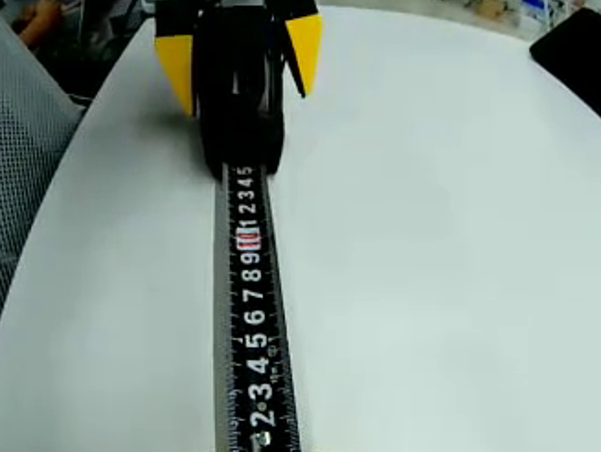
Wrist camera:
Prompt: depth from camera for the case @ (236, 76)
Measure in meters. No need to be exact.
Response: Approximately 0.19 m.

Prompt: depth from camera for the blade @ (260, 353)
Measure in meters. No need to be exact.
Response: Approximately 0.14 m.

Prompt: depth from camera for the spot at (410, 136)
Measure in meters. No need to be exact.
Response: Approximately 0.25 m.

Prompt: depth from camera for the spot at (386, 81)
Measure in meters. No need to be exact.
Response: Approximately 0.31 m.

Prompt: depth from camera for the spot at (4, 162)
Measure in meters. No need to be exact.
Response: Approximately 0.21 m.

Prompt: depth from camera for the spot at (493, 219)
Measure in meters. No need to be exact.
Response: Approximately 0.21 m.

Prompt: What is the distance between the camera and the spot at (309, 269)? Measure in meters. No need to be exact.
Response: That's 0.18 m.

